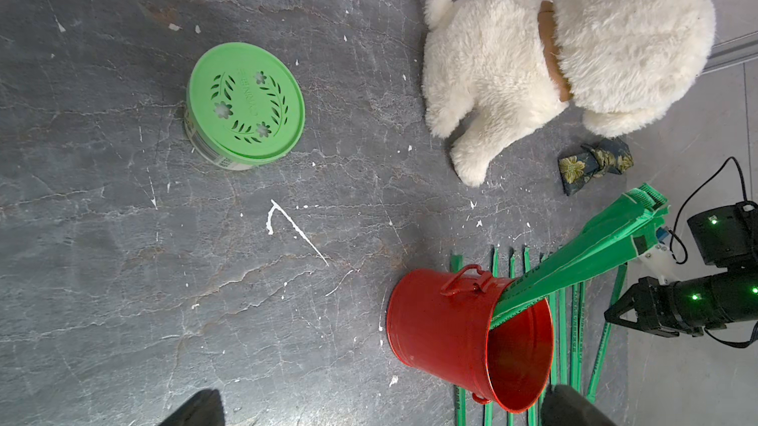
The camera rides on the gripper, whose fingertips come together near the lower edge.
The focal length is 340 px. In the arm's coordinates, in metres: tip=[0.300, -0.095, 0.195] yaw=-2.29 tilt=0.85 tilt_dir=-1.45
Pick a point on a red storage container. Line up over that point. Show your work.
Red storage container: at (445, 329)
Going straight down, the gripper lands at: (230, 323)
Offset right in the picture ~ 0.137 m
Offset up in the picture ~ -0.008 m
Picture right, in the arm's axes = (cos(yaw), sin(yaw)) = (cos(-2.29), sin(-2.29)) = (-0.659, -0.752)
Picture up, in the arm's axes = (-sin(yaw), cos(yaw)) = (0.752, -0.659)
Move = offset right * picture right + offset up * picture up = 0.137 * (-0.659, -0.752) + (-0.008) * (0.752, -0.659) = (-0.096, -0.098) m
New position = tip + move = (0.300, -0.095) + (-0.096, -0.098) = (0.204, -0.193) m
Distance to move = sqrt((-0.096)**2 + (-0.098)**2) = 0.137 m
Already lined up (within 0.02 m)? 0.137 >= 0.02, so no
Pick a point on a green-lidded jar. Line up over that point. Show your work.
Green-lidded jar: at (245, 104)
Going straight down, the gripper lands at: (230, 323)
Offset right in the picture ~ -0.011 m, ignoring height (the point only appears right of the landing spot because of the viewpoint)
Offset up in the picture ~ 0.128 m
Picture right, in the arm's axes = (cos(yaw), sin(yaw)) = (cos(-2.29), sin(-2.29)) = (-0.659, -0.752)
Picture up, in the arm's axes = (-sin(yaw), cos(yaw)) = (0.752, -0.659)
Move = offset right * picture right + offset up * picture up = -0.011 * (-0.659, -0.752) + 0.128 * (0.752, -0.659) = (0.104, -0.076) m
New position = tip + move = (0.300, -0.095) + (0.104, -0.076) = (0.404, -0.171) m
Distance to move = sqrt(0.104**2 + (-0.076)**2) = 0.129 m
Already lined up (within 0.02 m)? 0.129 >= 0.02, so no
